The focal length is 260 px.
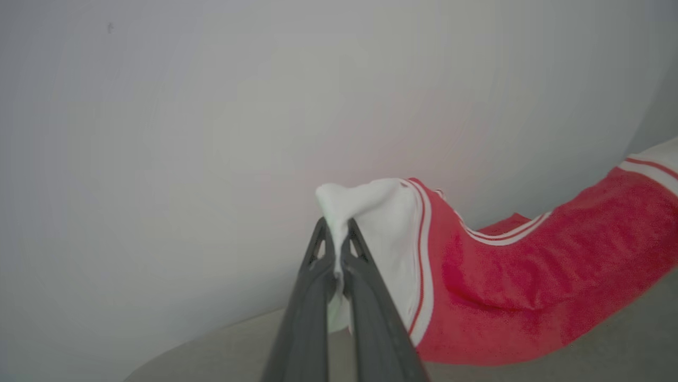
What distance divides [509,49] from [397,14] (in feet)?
0.52

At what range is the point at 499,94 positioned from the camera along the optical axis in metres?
0.35

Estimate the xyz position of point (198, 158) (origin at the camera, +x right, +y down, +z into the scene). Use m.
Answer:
(-0.173, -0.040, 0.320)

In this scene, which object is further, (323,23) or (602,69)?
(602,69)

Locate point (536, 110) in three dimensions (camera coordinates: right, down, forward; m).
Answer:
(0.296, -0.121, 0.383)

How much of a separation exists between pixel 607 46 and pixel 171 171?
609 millimetres

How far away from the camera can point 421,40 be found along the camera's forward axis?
28.6 centimetres

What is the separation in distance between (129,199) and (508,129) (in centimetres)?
53.9

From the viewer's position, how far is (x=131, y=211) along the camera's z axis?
332 millimetres

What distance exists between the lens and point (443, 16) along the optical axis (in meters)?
0.28

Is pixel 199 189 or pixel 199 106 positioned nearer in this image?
pixel 199 106

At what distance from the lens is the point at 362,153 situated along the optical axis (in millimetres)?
365

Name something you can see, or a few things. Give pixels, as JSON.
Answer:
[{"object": "garment", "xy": [530, 276]}]

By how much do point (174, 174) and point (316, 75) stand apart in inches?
8.43

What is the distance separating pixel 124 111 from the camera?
0.27m

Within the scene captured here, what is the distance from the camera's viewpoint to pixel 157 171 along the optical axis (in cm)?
31.7

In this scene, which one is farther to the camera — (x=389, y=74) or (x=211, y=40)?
(x=389, y=74)

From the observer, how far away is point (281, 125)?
0.32 metres
